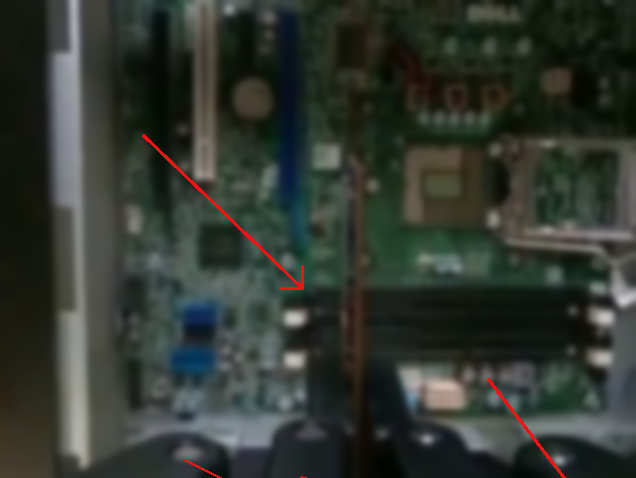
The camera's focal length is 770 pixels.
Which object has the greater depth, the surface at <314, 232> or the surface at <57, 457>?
the surface at <314, 232>

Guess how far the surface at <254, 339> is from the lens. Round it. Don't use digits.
thirty-nine centimetres

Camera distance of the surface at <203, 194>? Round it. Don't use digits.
thirty-seven centimetres

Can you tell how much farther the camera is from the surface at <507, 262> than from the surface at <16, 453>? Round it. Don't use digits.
fifteen centimetres

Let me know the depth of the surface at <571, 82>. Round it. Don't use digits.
thirty-seven centimetres

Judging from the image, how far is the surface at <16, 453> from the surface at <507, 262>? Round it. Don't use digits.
twenty-five centimetres

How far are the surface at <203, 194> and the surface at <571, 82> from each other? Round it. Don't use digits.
nineteen centimetres

